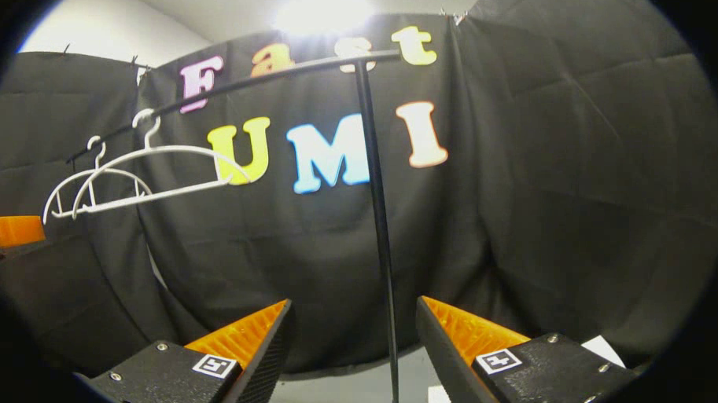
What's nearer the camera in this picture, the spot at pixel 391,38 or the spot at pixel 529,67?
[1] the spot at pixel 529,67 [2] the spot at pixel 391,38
1
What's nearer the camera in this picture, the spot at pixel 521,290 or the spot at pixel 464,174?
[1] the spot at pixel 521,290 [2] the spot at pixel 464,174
1
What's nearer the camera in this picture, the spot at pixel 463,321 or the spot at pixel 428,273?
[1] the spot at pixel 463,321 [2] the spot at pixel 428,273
1
